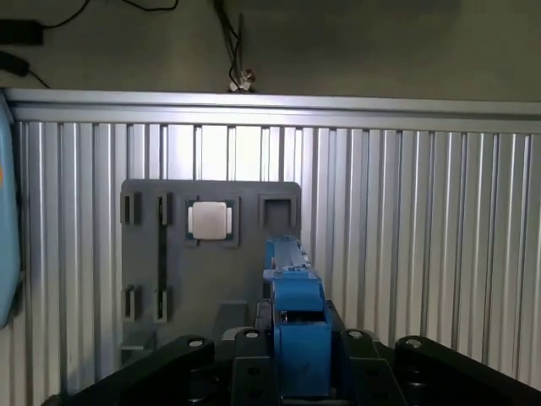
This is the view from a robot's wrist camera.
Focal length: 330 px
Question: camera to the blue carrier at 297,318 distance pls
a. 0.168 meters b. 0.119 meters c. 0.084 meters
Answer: b

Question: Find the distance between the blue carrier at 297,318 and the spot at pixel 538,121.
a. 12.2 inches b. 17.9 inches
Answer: b

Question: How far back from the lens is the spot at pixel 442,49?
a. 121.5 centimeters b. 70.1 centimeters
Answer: a

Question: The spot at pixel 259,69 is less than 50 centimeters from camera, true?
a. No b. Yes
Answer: a

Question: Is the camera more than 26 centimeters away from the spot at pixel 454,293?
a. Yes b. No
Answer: a

